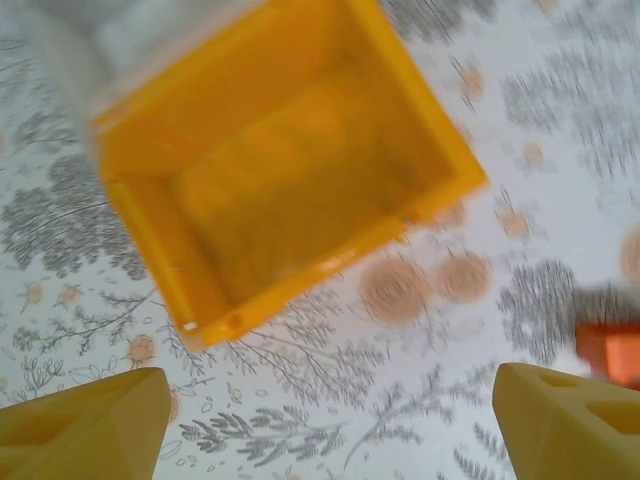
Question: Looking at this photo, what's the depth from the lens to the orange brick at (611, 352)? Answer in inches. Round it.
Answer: 7 inches

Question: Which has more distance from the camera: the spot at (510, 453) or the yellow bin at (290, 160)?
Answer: the yellow bin at (290, 160)

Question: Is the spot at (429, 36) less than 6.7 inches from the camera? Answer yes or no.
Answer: no

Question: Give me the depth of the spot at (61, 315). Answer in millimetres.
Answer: 276 millimetres

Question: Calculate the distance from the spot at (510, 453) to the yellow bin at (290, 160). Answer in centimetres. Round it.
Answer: 20 centimetres

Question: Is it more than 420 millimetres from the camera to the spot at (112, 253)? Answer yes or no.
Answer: no

